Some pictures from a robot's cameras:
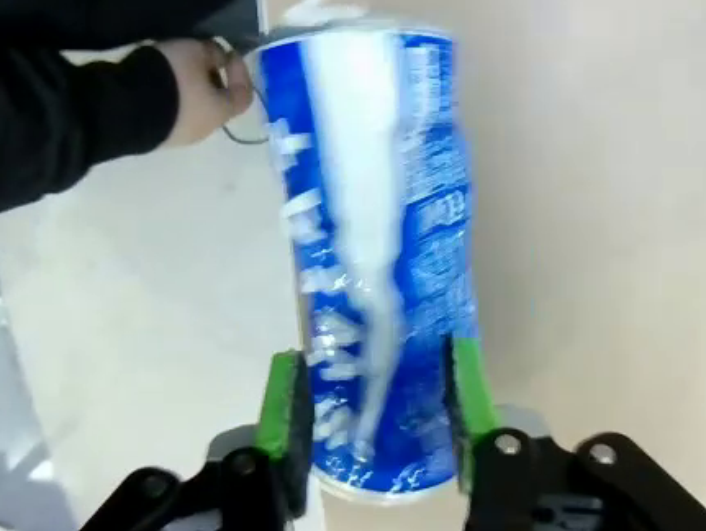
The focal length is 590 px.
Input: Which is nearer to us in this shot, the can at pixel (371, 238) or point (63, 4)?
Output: the can at pixel (371, 238)
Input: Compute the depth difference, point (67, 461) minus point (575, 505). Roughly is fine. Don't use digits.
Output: one hundred thirty-three centimetres
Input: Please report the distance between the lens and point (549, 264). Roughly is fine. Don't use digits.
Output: eighteen centimetres
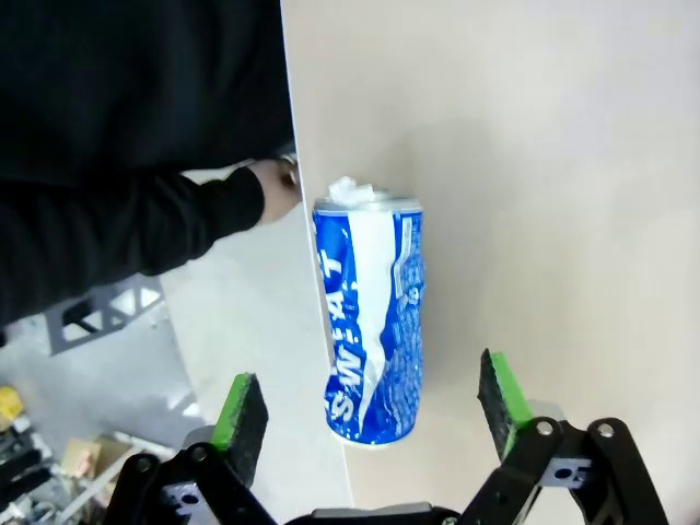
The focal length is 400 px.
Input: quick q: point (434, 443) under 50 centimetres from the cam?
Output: yes
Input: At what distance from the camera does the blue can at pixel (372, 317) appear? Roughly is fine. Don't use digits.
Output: seventeen centimetres
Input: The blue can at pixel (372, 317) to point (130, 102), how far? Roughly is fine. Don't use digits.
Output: twenty centimetres
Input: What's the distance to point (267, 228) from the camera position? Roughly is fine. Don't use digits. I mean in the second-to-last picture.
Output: one hundred eleven centimetres
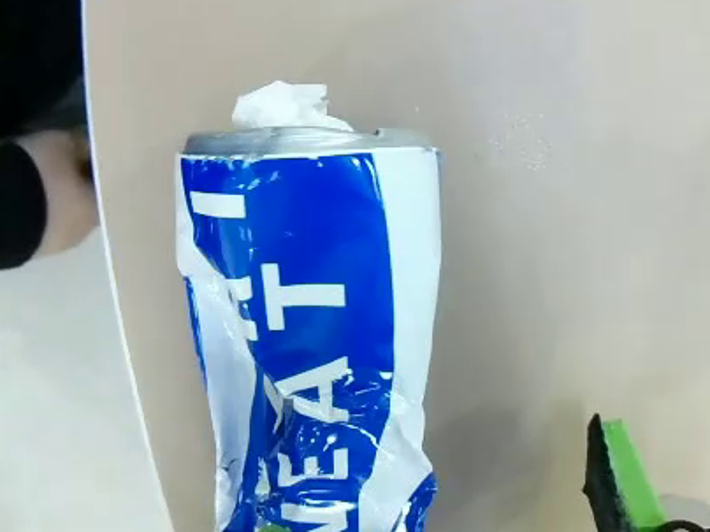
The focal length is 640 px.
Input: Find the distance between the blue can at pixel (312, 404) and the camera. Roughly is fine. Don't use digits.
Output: eleven centimetres
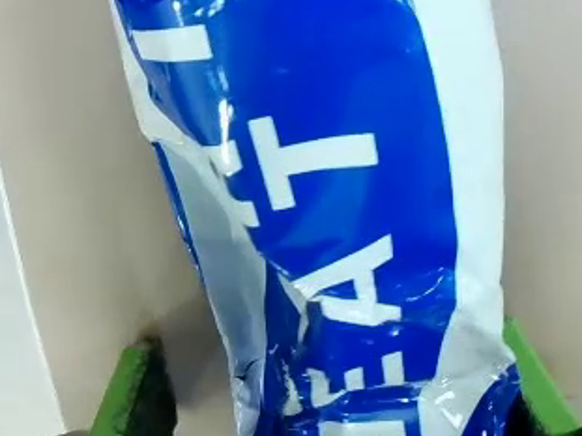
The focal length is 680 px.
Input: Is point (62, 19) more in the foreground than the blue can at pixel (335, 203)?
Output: no
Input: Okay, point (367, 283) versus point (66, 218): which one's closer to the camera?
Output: point (367, 283)
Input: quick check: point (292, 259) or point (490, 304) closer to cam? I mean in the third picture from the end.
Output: point (490, 304)
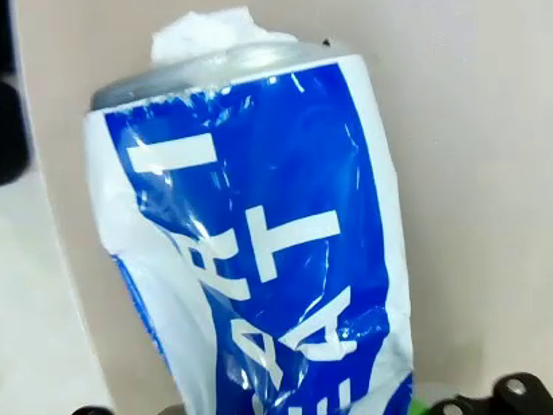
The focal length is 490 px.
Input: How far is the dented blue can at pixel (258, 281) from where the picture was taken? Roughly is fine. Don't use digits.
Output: nine centimetres
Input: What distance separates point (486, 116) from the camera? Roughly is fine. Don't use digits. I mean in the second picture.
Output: seventeen centimetres
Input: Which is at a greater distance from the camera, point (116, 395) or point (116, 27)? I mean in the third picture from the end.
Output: point (116, 395)
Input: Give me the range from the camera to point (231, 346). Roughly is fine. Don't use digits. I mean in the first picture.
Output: one hundred twenty centimetres
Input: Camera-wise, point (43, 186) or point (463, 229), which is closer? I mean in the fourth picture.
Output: point (463, 229)
